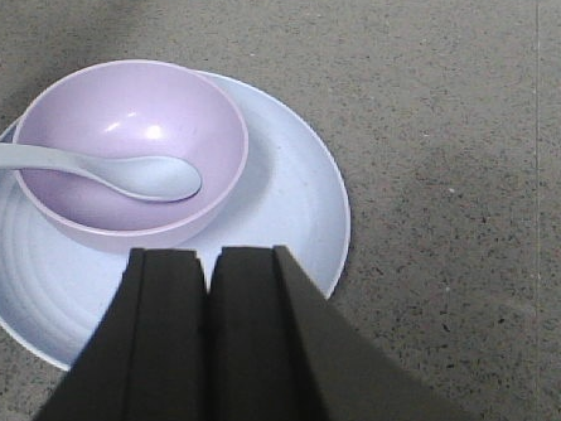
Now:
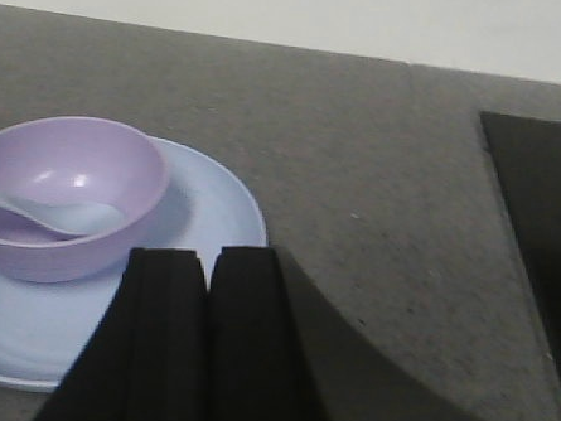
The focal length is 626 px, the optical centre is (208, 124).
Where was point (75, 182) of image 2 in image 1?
[148, 132]
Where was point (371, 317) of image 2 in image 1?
[454, 315]
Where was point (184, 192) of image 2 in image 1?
[264, 146]
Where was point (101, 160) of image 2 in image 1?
[177, 108]
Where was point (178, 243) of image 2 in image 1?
[252, 210]
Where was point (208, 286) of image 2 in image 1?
on the gripper
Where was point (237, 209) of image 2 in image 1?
[320, 177]
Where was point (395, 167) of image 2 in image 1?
[502, 124]
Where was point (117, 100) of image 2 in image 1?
[197, 14]
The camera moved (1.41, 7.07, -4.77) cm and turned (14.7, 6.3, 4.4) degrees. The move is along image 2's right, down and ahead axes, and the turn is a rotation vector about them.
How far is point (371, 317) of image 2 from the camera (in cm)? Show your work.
Same point in image 1: (454, 315)
Lens distortion: small
Without the rotation = (454, 315) rotated by (-14.7, -6.3, -4.4) degrees = (422, 478)
Parallax in y = 478 - 317 = 161 px
Pixels from centre = 478 - 124 = 354 px
Depth = (focal length * move down - pixels from centre * move ahead) / parallax = (626 * 7.07 - 354 * (-4.77)) / 161 = (4425.82 - (-1688.58)) / 161 = 6114.4 / 161 = 38.0 cm
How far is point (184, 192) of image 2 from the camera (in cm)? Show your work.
Same point in image 1: (264, 146)
Lens distortion: small
Without the rotation = (264, 146) rotated by (-14.7, -6.3, -4.4) degrees = (204, 310)
Parallax in y = 310 - 192 = 118 px
Pixels from centre = 310 - 124 = 186 px
Depth = (focal length * move down - pixels from centre * move ahead) / parallax = (626 * 7.07 - 186 * (-4.77)) / 118 = (4425.82 - (-887.22)) / 118 = 5313.04 / 118 = 45.0 cm
